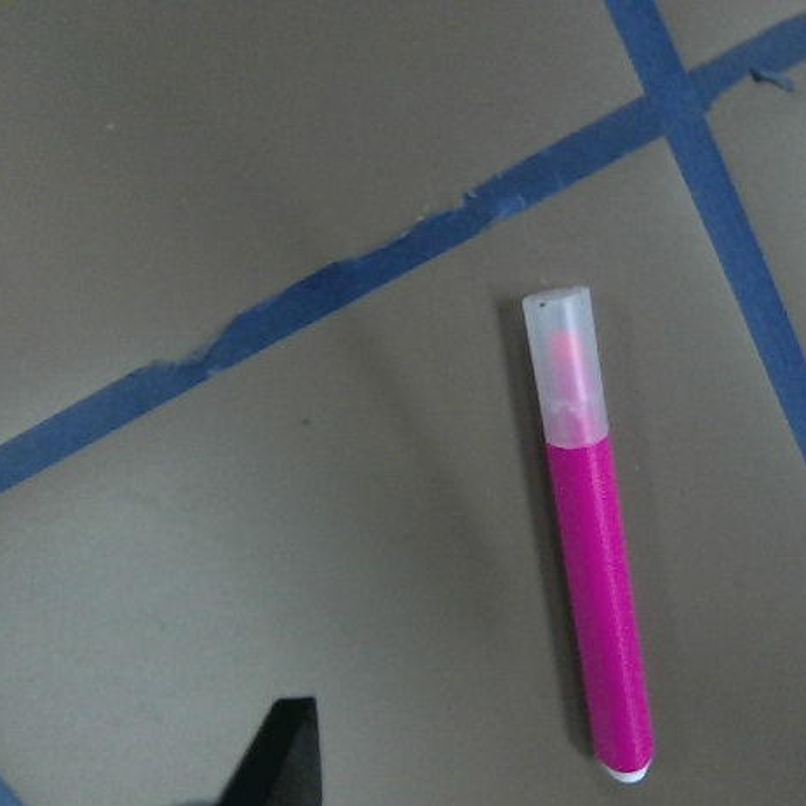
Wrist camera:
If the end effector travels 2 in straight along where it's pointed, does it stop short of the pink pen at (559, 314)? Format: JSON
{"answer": false}
